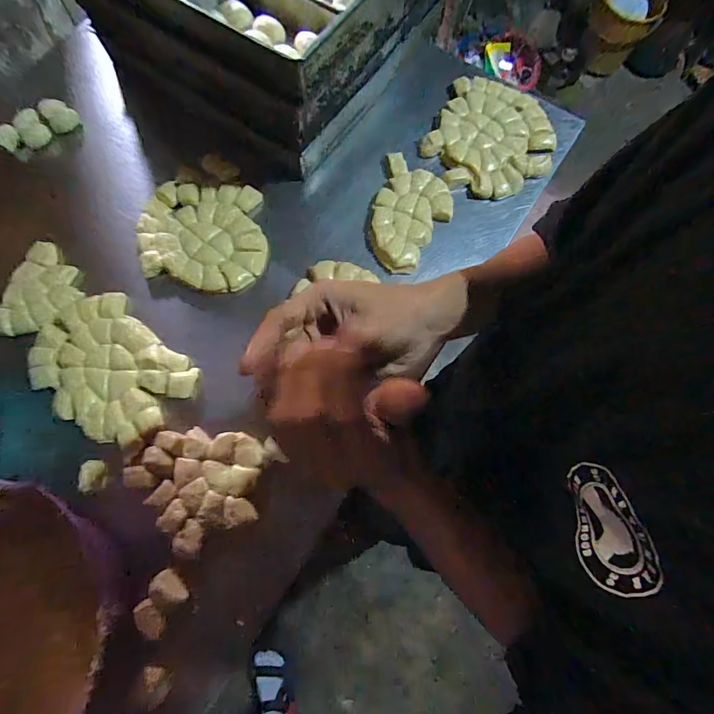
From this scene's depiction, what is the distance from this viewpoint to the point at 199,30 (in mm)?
494

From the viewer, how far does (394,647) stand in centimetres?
134.4

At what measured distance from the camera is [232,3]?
1.708 feet

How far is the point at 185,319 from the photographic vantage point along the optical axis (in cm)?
61.8

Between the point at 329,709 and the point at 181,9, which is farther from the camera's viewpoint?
the point at 329,709

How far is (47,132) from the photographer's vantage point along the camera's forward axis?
0.68 meters

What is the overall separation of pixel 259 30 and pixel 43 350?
0.52 meters

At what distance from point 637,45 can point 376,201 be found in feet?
6.53

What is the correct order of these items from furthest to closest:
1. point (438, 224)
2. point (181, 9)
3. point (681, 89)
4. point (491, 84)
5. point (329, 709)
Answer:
point (681, 89) > point (329, 709) > point (491, 84) > point (438, 224) > point (181, 9)

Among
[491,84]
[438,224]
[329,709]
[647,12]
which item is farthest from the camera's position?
[647,12]

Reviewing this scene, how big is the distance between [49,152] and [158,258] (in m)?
0.33

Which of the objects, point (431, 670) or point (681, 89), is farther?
point (681, 89)

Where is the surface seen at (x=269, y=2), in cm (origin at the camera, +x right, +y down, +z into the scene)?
(-11.1, -45.2, 51.4)

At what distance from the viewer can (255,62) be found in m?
0.49

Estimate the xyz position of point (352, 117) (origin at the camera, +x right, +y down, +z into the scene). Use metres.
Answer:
(-0.008, -0.416, 0.702)

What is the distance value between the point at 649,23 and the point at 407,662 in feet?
8.76

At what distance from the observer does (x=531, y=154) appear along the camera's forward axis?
2.242 ft

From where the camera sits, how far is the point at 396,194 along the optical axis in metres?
0.65

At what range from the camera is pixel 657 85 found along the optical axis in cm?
190.7

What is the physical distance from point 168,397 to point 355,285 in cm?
38.6

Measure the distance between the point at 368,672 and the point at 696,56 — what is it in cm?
283.3

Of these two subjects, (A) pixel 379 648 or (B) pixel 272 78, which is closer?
(B) pixel 272 78

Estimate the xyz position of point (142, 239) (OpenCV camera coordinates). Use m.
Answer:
(-0.326, -0.179, 0.614)
